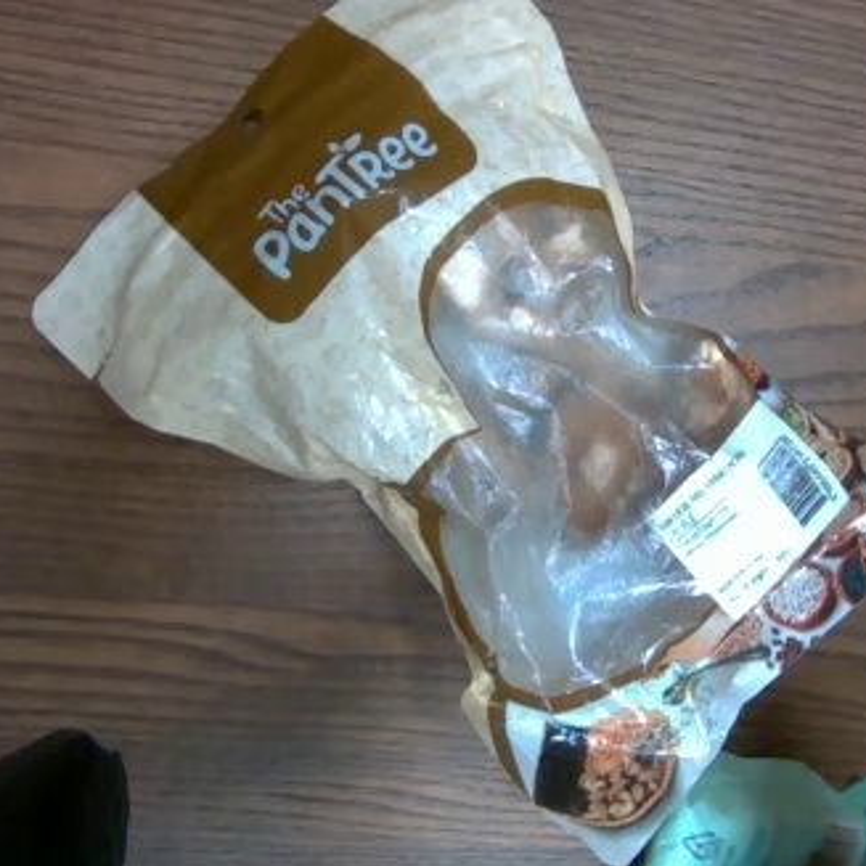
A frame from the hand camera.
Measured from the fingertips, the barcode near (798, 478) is 0.162 metres away.
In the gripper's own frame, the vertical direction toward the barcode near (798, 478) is down.
